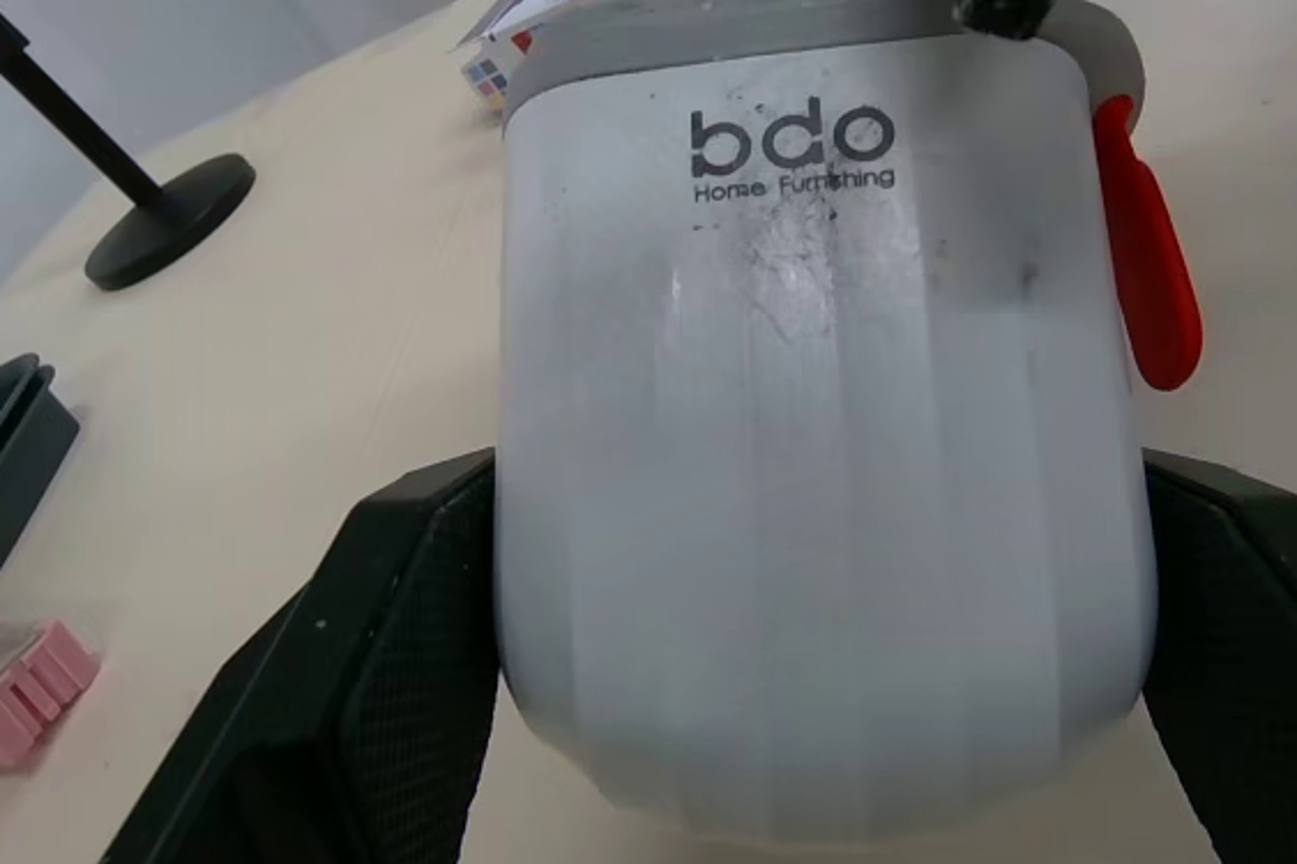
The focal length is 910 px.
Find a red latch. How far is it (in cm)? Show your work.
Location: (1155, 291)
Edge pixels: (1106, 104), (1180, 385)
Size in the image = sqrt((1180 - 1106)^2 + (385 - 104)^2) = 291 px
Actual size: about 3.2 cm
Distance from the camera = focal length * actual size / size in the image = 910 * 3.2 / 291 = 10.0 cm
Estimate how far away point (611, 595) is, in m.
0.074
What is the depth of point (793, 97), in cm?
8.2
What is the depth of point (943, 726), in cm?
7.0
